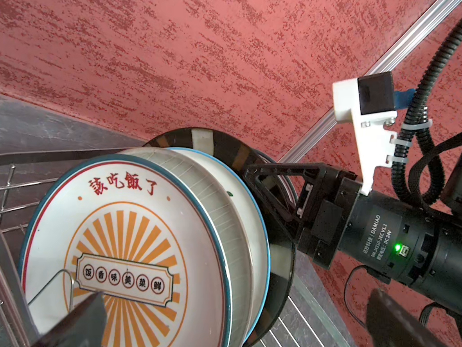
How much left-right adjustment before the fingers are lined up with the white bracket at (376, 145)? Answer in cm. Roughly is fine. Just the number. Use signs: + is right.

11

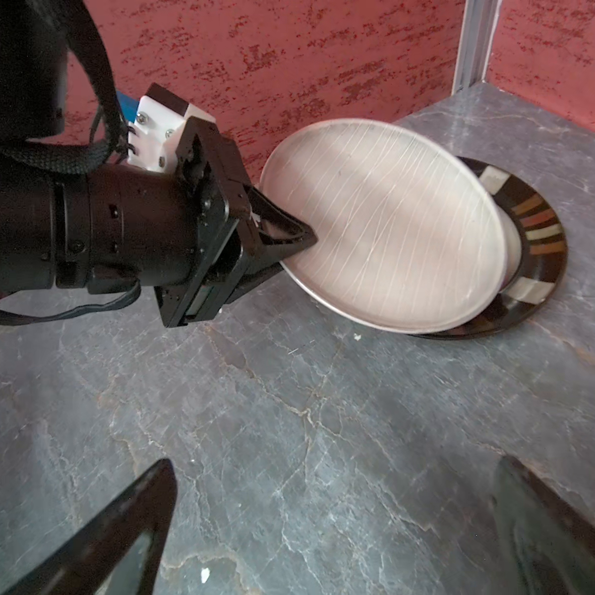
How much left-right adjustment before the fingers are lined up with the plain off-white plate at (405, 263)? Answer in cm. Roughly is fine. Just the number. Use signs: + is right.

6

